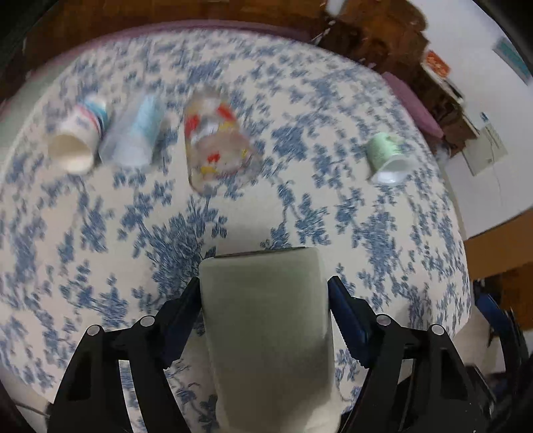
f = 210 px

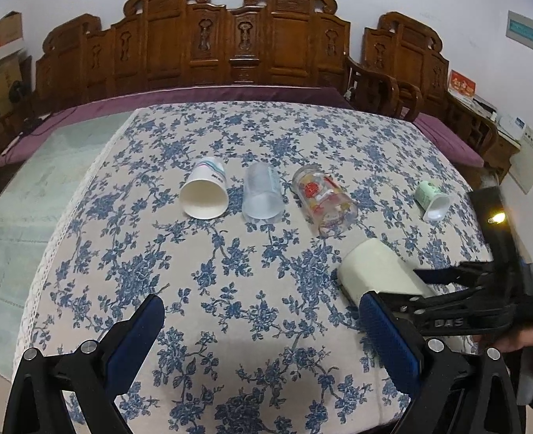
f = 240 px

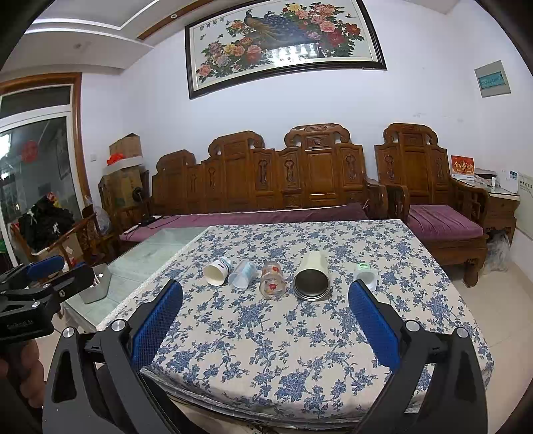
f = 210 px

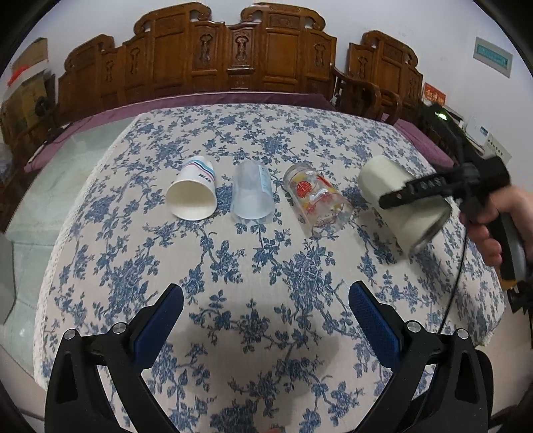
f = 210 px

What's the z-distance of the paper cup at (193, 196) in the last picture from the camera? 25.9 centimetres
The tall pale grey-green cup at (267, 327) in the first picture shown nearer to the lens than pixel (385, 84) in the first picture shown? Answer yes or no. yes
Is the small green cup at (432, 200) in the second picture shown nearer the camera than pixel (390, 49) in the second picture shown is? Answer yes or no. yes
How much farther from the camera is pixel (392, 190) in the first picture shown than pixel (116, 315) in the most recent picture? 9.2 centimetres
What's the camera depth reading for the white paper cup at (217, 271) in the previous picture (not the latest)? 57.5 centimetres
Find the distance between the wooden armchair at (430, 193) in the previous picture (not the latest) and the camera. 123.9 centimetres
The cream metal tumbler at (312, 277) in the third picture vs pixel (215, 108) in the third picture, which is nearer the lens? the cream metal tumbler at (312, 277) in the third picture
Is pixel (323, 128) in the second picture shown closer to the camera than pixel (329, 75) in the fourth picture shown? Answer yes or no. yes
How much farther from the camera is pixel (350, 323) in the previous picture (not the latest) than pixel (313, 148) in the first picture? 12.2 centimetres
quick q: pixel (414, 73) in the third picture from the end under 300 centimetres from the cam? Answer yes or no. yes
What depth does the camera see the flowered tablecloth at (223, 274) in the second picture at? 29.1 centimetres
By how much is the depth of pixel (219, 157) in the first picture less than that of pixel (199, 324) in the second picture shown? 3.3 centimetres
